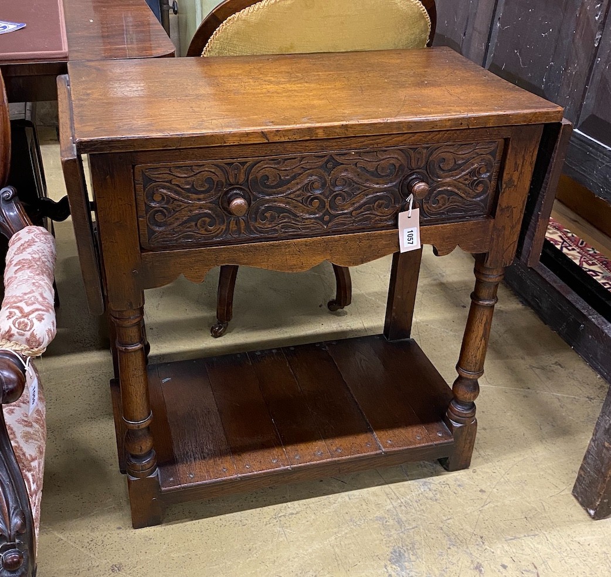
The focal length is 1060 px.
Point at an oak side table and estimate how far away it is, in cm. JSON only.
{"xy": [293, 220], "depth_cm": 156.6}
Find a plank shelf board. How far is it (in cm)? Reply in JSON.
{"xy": [294, 416], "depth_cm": 191.9}
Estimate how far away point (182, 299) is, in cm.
248.6
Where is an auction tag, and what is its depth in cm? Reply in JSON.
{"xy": [31, 387], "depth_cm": 147.9}
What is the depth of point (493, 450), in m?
2.02
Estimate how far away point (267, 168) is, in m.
1.51
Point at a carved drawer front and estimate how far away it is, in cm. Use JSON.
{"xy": [311, 191], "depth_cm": 155.0}
